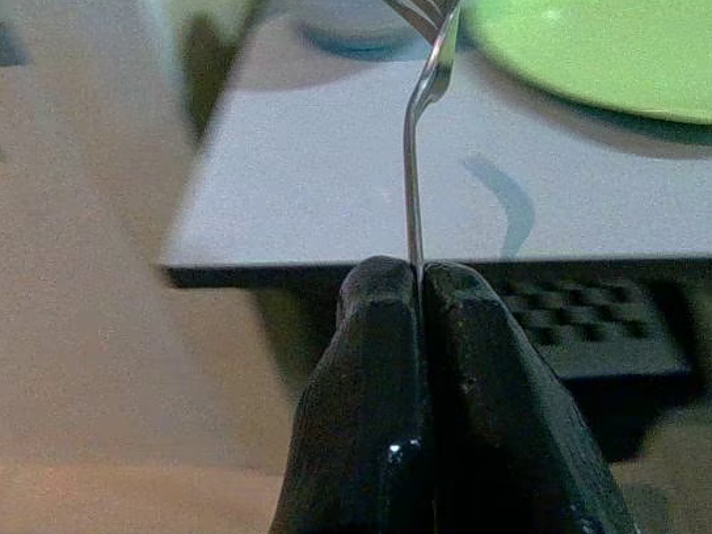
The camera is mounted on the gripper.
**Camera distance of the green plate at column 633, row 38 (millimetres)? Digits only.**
319

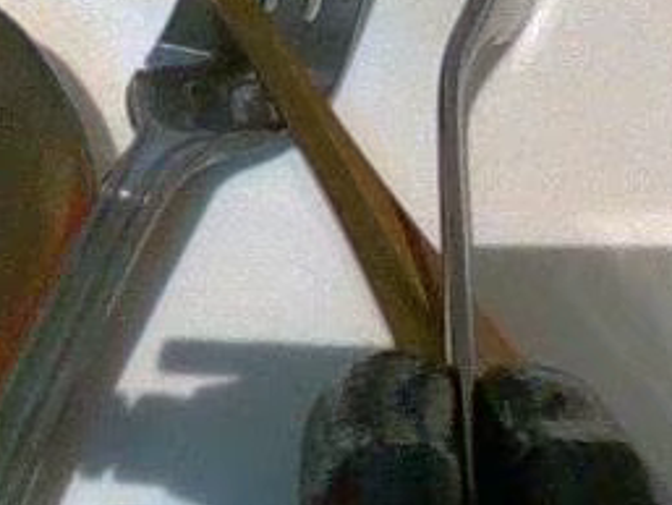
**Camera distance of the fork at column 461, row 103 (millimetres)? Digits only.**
121

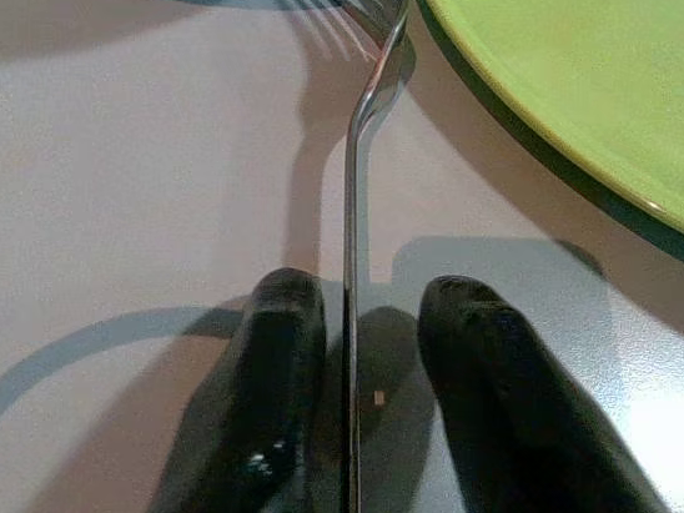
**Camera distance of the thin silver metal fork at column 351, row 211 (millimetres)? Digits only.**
121

